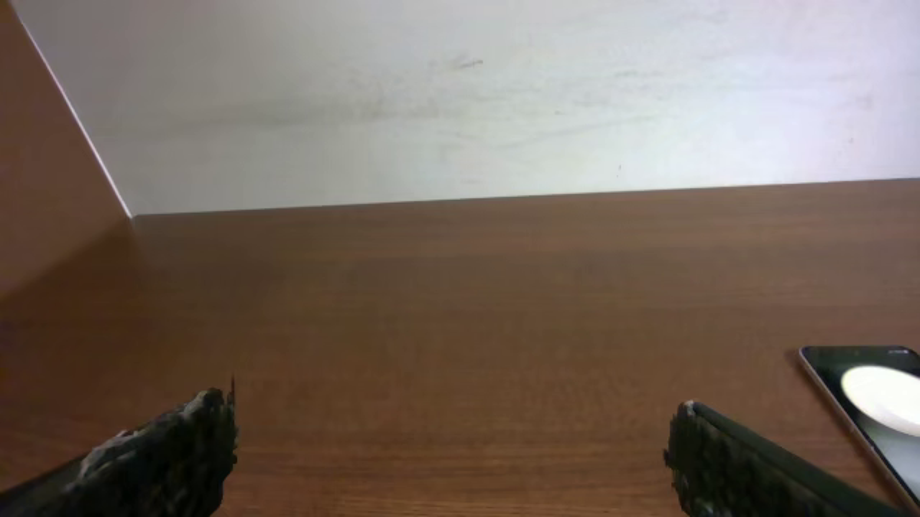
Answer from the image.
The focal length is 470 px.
gripper line-up move for the phone	Right: 24.7 cm; down: 14.0 cm.
forward gap from fingertips along the approach axis to the phone	12.0 cm.
